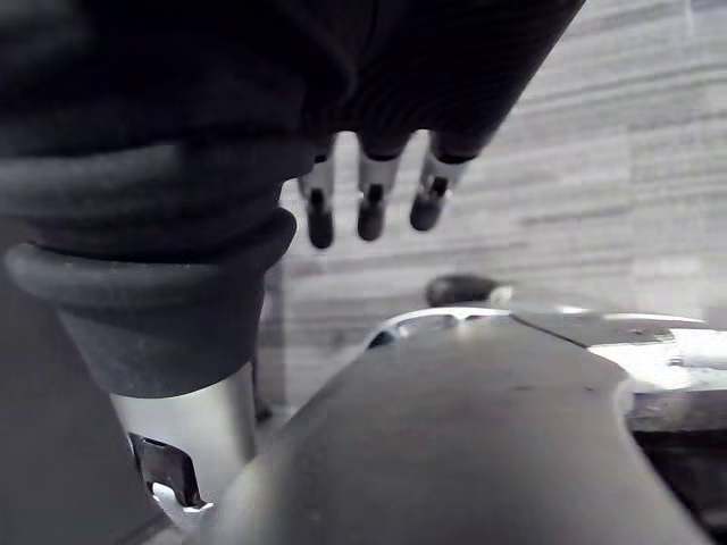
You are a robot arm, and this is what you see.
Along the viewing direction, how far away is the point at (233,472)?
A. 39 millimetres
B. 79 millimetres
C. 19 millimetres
B.
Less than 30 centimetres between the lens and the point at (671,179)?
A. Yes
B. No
B.
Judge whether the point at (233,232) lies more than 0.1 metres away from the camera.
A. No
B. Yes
A.
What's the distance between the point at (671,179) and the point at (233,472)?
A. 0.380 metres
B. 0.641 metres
B.
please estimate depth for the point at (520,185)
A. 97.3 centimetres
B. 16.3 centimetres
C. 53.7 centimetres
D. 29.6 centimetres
C.
